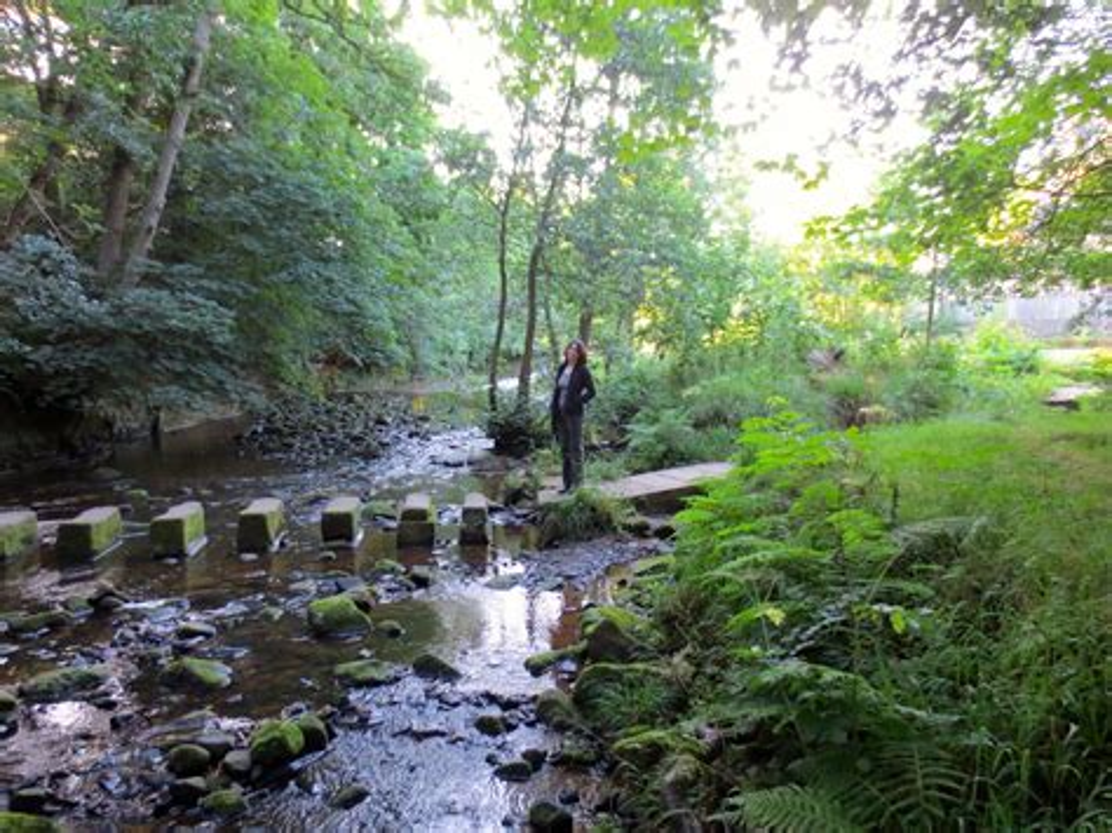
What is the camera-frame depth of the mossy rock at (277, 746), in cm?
378.5
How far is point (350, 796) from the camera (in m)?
3.52
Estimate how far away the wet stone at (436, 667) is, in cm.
487.1
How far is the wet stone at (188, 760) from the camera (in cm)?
367.8
